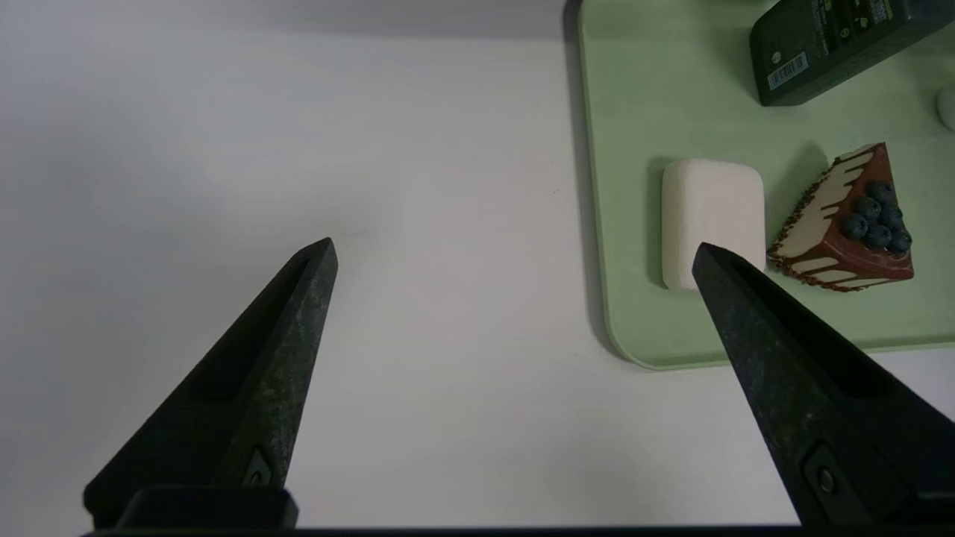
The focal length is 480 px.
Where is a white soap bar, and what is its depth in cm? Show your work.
Location: (711, 187)
Endpoints: (662, 224), (764, 224)
Size in pixels = 764 − 662 = 102 px
Actual size ≈ 6.4 cm
Depth = focal length × actual size / size in pixels = 480 × 6.4 / 102 = 30.1 cm
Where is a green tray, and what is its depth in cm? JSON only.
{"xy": [674, 109], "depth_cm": 33.4}
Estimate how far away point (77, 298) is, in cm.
25.8
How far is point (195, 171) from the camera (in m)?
0.28
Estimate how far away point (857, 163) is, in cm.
31.1
